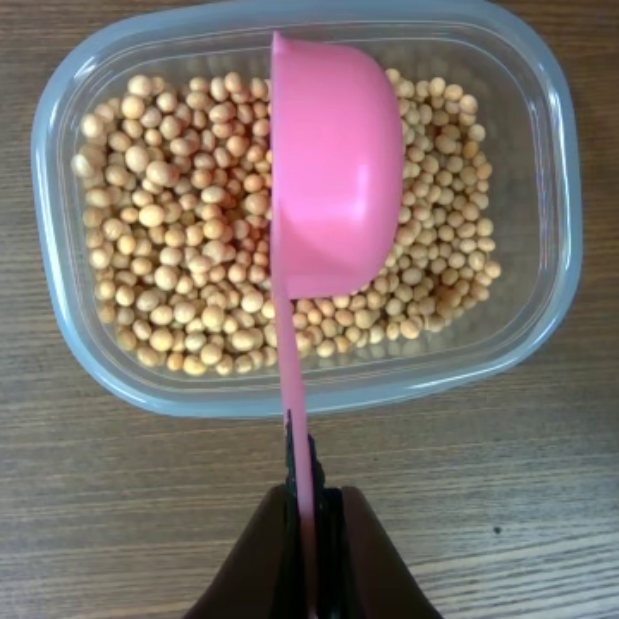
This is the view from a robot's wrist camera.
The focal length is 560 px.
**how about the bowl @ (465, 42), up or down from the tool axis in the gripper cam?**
up

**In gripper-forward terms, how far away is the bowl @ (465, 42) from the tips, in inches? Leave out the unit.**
4.6

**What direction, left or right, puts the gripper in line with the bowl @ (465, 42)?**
right

